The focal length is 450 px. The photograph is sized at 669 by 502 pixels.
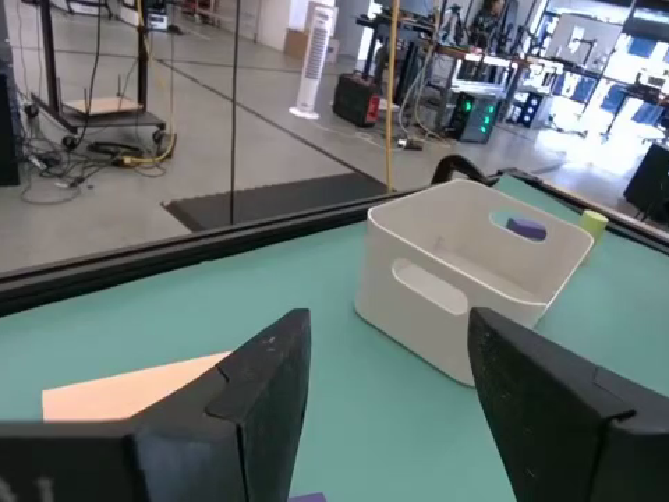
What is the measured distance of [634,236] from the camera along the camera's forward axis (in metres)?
0.634

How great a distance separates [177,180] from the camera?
7.977 ft

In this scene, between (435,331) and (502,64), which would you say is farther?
(502,64)

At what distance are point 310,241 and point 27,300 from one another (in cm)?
23.0

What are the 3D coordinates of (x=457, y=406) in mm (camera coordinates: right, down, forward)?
(80, 100, 287)

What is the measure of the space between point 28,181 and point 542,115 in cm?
444.1

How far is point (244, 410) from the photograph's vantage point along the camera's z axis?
6.1cm

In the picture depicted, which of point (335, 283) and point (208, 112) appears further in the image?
point (208, 112)

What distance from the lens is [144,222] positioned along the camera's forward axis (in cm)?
199.7

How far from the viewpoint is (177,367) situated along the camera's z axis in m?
0.249

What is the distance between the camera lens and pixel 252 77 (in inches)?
190.32

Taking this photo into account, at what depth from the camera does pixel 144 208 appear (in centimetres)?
210.5

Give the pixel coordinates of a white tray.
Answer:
[477, 272]

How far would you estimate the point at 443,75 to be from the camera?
437.9cm

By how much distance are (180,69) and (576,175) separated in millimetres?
3910

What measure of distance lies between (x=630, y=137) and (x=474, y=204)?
184.97 inches

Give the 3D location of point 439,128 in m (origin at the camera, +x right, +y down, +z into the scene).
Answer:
(1.039, -1.204, 4.439)

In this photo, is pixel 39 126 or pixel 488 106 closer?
pixel 39 126
